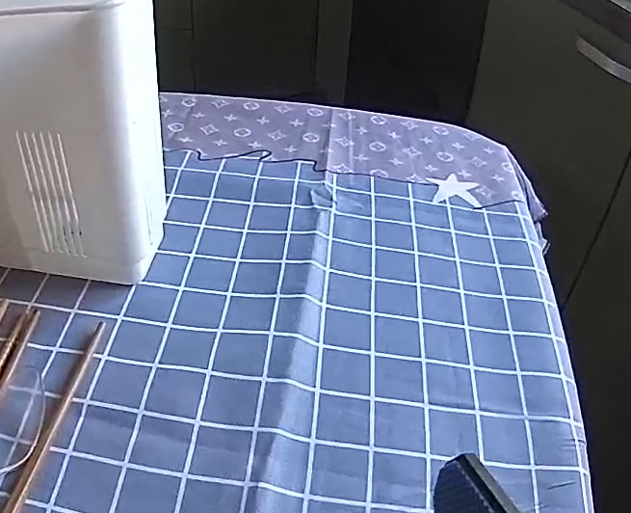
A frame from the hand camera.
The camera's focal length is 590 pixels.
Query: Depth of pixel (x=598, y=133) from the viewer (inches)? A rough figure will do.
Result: around 30 inches
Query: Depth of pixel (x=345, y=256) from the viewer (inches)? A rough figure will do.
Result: around 14 inches
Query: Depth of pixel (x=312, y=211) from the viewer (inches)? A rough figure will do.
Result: around 15 inches
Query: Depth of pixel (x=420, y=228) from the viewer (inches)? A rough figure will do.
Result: around 15 inches
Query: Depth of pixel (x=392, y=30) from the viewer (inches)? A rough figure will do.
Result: around 53 inches
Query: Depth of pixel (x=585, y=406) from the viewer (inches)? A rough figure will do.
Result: around 33 inches
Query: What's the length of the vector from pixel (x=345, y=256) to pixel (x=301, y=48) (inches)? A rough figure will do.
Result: around 66 inches
